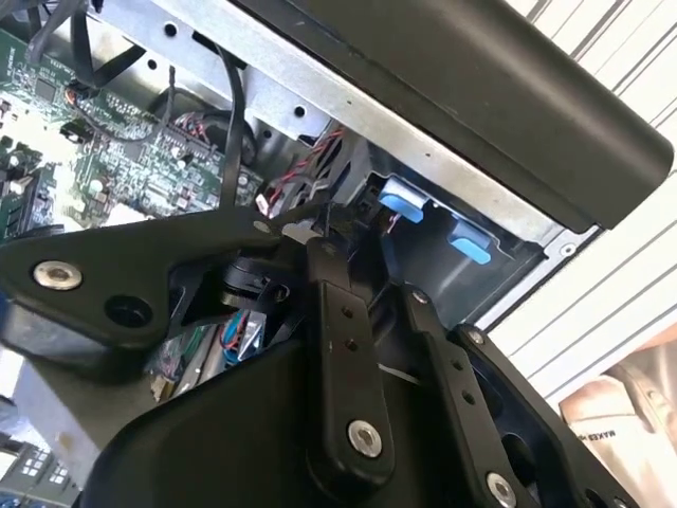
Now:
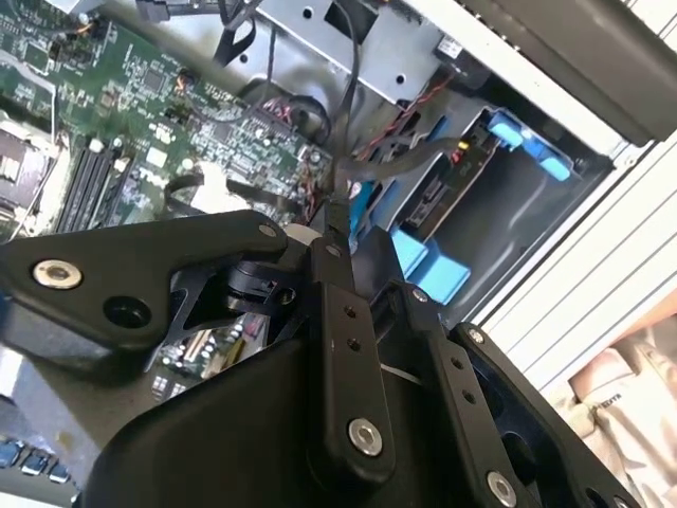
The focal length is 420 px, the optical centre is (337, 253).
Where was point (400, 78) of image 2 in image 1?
[299, 110]
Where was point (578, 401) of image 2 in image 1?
hidden
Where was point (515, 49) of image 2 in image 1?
[390, 108]
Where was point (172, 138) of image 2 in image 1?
[79, 155]
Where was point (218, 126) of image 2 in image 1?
[128, 144]
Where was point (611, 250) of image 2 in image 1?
[598, 283]
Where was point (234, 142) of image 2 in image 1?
[148, 161]
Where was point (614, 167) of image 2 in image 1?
[545, 256]
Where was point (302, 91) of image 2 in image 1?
[223, 103]
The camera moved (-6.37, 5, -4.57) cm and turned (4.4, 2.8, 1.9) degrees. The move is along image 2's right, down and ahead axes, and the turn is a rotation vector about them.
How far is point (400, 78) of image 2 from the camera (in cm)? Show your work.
Match in image 1: (299, 110)
Lens distortion: small
With the camera's turn undone = (299, 110) rotated by (-4.4, -2.8, -1.9) degrees = (275, 146)
Disparity in x = 275 - 400 = -125 px
Pixels from centre = 275 - 337 = -62 px
Depth = (focal length × move right - pixels from centre × move ahead) / disparity = (420 × (-6.37) - (-62) × (-4.57)) / (-125) = (-2675.4 - 283.34) / (-125) = -2958.74 / (-125) = 23.7 cm
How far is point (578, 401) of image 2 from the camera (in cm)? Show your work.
Match in image 1: hidden, so can't triangulate
Depth ≈ 61.5 cm
